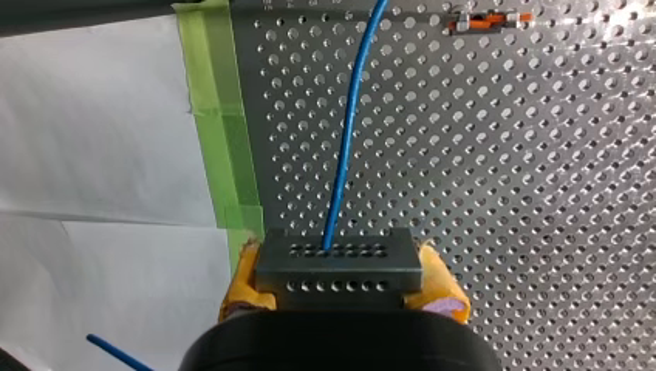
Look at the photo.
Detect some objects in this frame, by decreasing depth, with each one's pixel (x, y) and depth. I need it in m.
- white paper sheet: [149, 291], 0.540 m
- white paper sheet: [96, 122], 0.468 m
- green tape: [206, 33], 0.416 m
- orange connector: [464, 22], 0.377 m

